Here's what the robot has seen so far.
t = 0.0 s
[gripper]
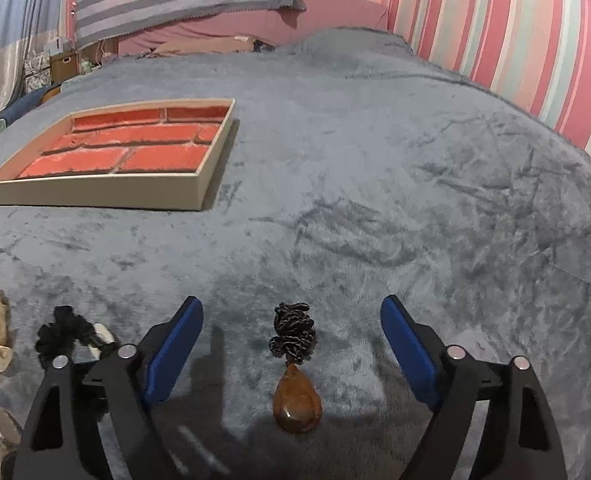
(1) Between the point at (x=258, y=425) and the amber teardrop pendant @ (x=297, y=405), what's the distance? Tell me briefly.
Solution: Roughly 23 mm.
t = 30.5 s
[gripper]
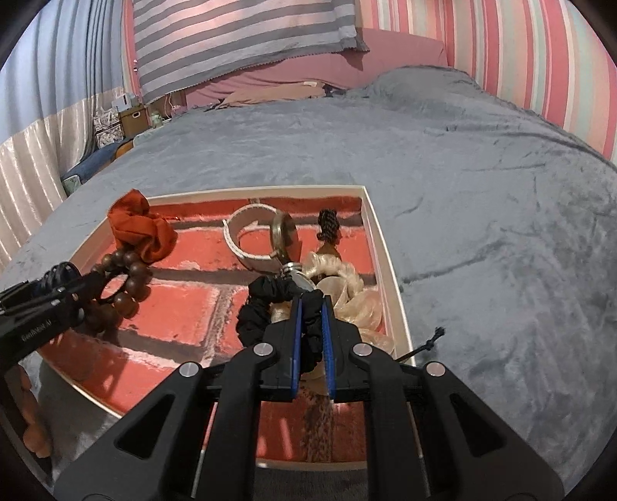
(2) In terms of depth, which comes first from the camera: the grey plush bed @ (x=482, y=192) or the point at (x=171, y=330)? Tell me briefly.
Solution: Closer: the point at (x=171, y=330)
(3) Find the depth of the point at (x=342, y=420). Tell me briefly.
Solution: 106 mm.
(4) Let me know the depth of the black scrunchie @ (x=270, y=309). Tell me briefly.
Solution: That's 136 mm.
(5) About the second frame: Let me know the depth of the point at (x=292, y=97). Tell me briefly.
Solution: Depth: 1247 mm.
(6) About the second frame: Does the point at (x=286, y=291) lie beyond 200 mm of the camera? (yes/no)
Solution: no
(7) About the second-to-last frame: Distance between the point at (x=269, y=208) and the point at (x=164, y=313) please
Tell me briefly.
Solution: Straight line: 117 mm.
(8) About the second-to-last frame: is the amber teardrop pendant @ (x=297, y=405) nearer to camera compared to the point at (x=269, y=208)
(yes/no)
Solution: yes
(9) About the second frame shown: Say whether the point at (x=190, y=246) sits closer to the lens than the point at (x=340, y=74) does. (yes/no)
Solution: yes
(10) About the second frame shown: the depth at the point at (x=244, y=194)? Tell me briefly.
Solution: It's roughly 254 mm from the lens.
